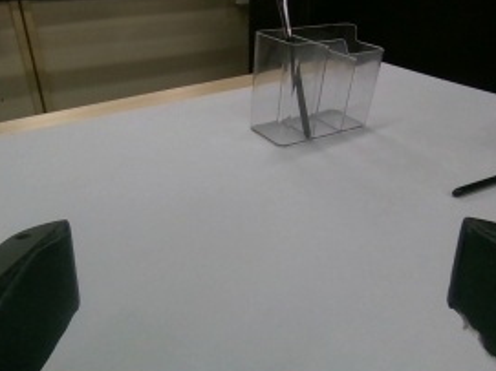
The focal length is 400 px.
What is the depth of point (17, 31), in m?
1.258
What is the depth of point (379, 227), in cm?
29.7
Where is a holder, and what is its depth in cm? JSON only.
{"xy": [315, 70], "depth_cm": 37.1}
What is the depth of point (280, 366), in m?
0.198
